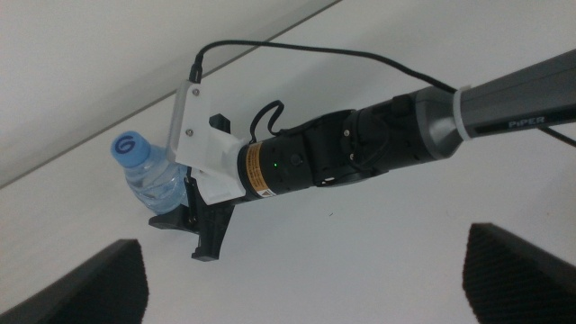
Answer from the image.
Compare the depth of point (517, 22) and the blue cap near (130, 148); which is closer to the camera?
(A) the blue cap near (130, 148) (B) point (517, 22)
A
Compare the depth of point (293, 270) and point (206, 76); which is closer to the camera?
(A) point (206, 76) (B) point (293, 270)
B
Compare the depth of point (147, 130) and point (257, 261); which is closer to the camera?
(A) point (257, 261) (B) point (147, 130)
A
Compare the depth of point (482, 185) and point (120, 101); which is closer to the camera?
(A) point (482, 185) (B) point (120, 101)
A
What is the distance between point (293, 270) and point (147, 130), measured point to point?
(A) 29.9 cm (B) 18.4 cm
A
